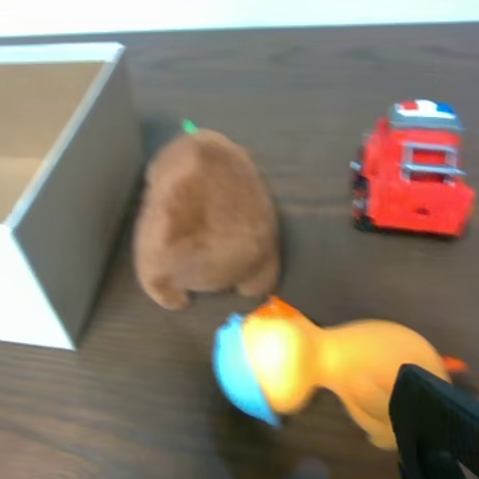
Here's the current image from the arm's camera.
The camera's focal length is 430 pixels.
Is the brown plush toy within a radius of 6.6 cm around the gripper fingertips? no
